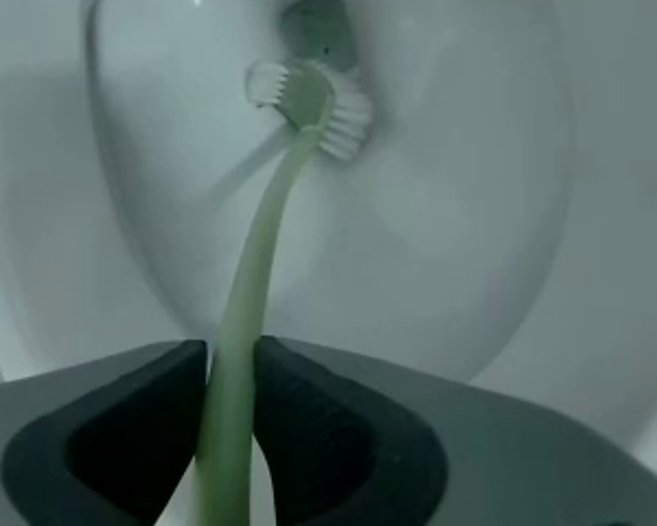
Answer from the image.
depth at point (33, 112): 11 cm
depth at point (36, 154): 12 cm
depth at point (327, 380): 9 cm
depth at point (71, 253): 13 cm
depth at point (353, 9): 25 cm
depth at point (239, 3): 22 cm
